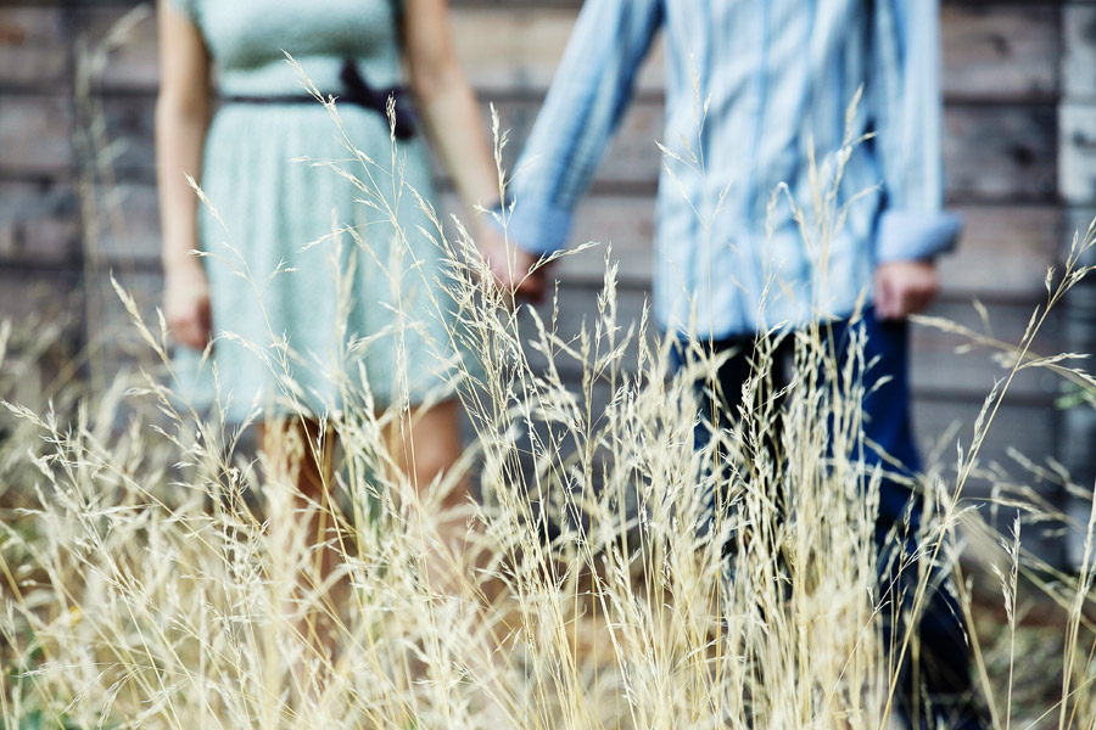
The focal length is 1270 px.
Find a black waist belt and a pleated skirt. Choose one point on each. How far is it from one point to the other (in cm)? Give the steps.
Black waist belt: at (356, 97), depth ≈ 220.2 cm
Pleated skirt: at (318, 267), depth ≈ 224.1 cm
Offset across the image ≈ 30.0 cm
Depth offset = 224.1 − 220.2 = 3.9 cm
Total distance = √(offset across the image² + depth offset²) = √(30.0² + 3.9²) = 30.3 cm
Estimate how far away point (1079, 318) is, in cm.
321.2
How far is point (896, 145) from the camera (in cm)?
210.2
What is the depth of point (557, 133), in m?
2.235
